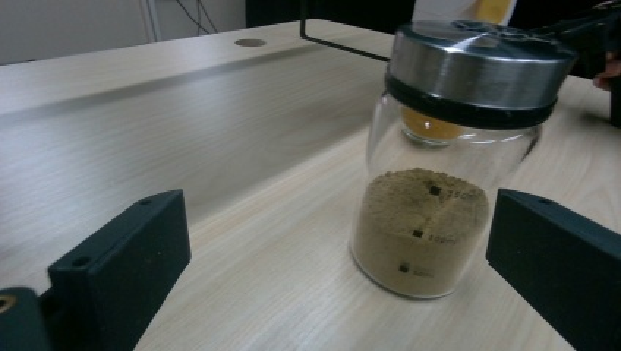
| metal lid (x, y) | (x=478, y=70) |
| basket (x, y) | Not in this picture |
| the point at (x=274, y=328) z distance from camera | 15.9 cm |
